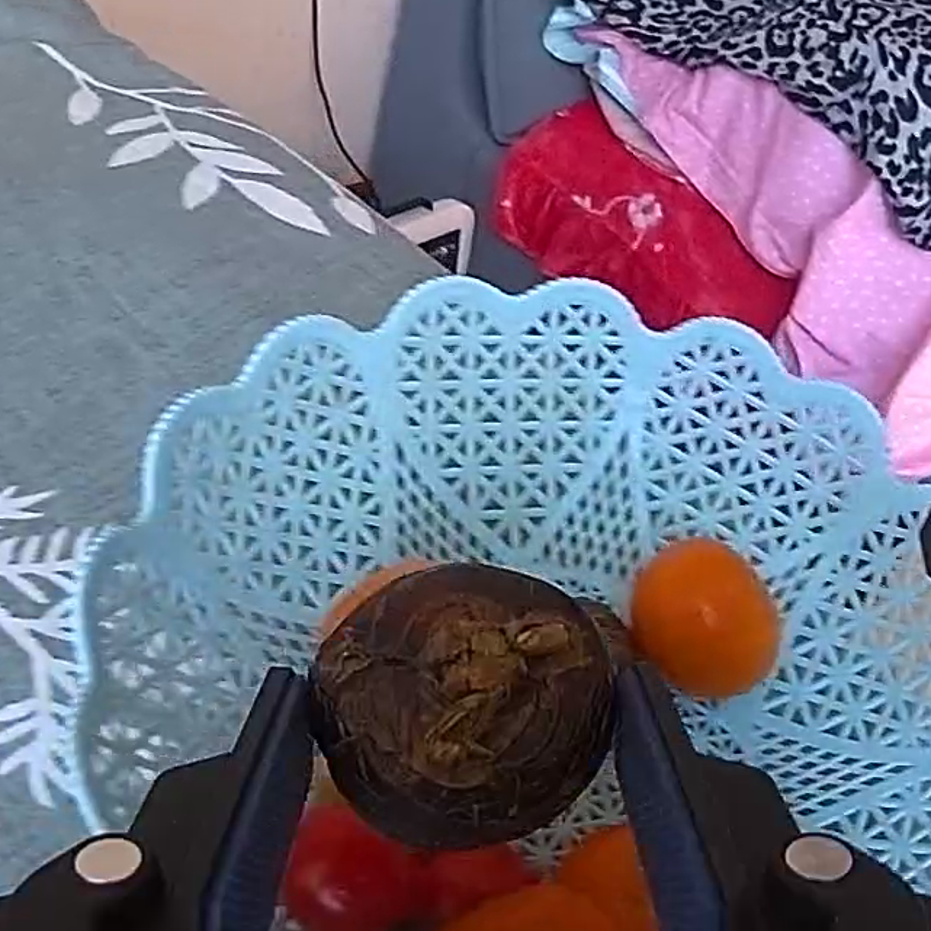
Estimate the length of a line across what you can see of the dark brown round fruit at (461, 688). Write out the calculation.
Physical span ≈ 3.9 cm
Edges: (458, 564), (467, 847)
Span in the image = √((467 - 458)² + (847 - 564)²) = 283 px
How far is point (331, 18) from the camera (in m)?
1.413
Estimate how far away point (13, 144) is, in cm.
34.7
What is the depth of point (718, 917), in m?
0.073
